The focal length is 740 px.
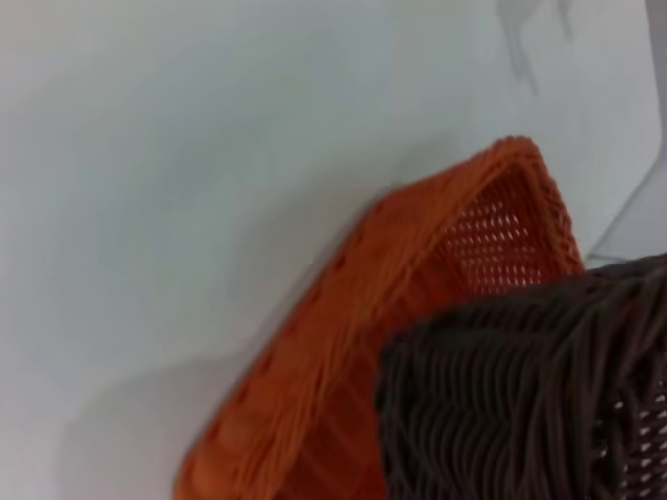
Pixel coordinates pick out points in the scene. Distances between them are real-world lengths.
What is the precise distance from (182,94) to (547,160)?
1.158 ft

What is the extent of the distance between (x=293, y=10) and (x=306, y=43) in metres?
0.018

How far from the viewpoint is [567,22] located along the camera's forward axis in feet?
1.932

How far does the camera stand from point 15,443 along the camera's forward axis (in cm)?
30.9

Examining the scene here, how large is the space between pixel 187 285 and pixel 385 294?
9.7cm

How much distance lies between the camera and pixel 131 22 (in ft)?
1.049

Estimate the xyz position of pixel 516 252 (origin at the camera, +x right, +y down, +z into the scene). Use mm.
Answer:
(114, 2, 464)

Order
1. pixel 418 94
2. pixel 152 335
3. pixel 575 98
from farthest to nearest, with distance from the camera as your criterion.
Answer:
pixel 575 98
pixel 418 94
pixel 152 335

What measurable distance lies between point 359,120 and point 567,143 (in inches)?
10.11

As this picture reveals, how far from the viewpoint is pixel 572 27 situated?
0.595m

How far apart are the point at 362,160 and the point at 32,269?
0.203 m

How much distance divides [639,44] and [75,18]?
55.5 cm

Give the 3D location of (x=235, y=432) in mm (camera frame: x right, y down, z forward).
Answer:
(-46, 85, 346)

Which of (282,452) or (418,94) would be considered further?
(418,94)

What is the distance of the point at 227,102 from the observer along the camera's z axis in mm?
361

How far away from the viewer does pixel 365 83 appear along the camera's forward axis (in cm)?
43.0

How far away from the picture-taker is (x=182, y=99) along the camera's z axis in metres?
0.343

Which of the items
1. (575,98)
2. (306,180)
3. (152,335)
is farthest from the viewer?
(575,98)

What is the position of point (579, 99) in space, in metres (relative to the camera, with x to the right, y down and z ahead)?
(0.204, -0.125, 0.622)

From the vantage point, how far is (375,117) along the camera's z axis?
0.440 metres

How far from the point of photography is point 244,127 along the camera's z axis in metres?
0.371

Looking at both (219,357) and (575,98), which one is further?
(575,98)

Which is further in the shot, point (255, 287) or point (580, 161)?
point (580, 161)
